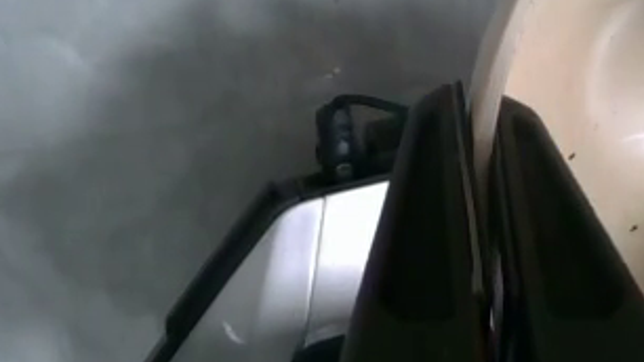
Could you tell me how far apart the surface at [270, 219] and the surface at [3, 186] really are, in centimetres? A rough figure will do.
About 32 cm.
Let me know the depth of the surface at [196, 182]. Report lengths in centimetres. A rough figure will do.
About 68 cm.
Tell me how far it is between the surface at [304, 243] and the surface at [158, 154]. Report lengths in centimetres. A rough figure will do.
About 27 cm.
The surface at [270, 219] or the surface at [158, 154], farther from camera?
The surface at [158, 154].
